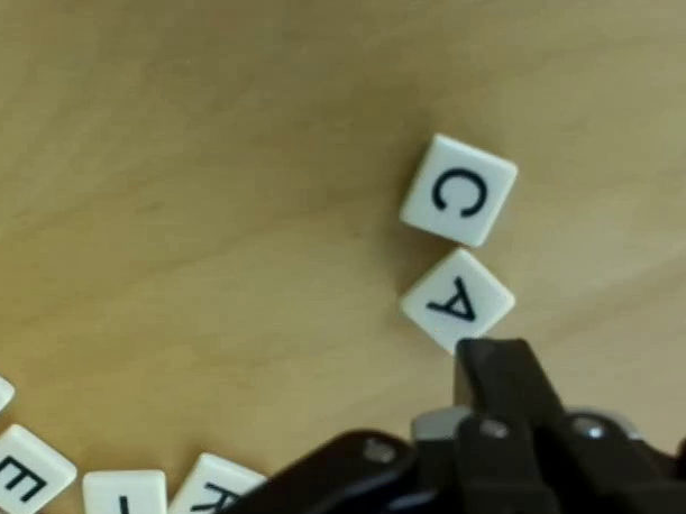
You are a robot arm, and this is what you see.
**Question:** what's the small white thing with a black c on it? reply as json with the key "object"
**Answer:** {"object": "letter tile"}

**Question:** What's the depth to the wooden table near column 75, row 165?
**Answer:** Estimated at 162 mm.

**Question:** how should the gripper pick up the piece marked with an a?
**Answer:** line the jaws up with two opposite sides and squeeze gently, without bumping the piece next to it.

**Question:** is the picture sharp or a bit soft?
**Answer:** it's a bit soft and grainy, but the main shapes are still clear.

